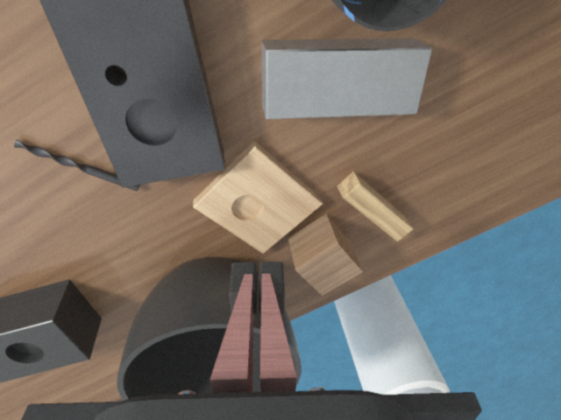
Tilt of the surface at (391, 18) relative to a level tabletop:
87 deg
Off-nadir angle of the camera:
37 deg
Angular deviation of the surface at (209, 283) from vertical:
9 deg
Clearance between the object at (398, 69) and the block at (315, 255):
8 cm
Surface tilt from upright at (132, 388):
1 deg
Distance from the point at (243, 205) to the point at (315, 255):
6 cm
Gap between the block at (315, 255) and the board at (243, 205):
1 cm
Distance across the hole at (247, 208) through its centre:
2 cm
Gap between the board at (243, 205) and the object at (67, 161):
3 cm
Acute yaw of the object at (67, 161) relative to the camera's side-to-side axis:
30 deg
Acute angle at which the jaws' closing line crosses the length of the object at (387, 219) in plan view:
43 deg
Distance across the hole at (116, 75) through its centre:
1 cm
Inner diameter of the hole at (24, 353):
2 cm
